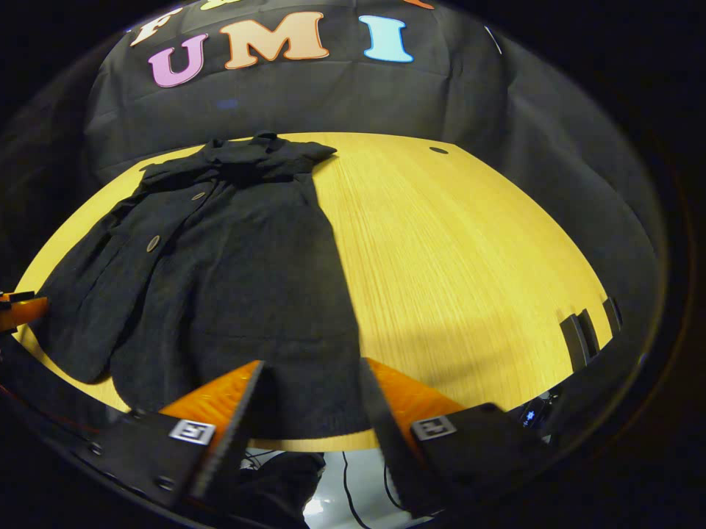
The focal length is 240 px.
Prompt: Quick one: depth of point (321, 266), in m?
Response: Close to 0.224 m.

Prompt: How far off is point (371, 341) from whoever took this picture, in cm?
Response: About 17.4 cm.

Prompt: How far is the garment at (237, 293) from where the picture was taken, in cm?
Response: About 18.9 cm from the camera.

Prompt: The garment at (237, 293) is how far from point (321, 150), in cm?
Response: roughly 34.9 cm

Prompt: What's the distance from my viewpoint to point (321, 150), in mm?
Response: About 406 mm from the camera.

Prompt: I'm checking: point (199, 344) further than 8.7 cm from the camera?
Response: yes

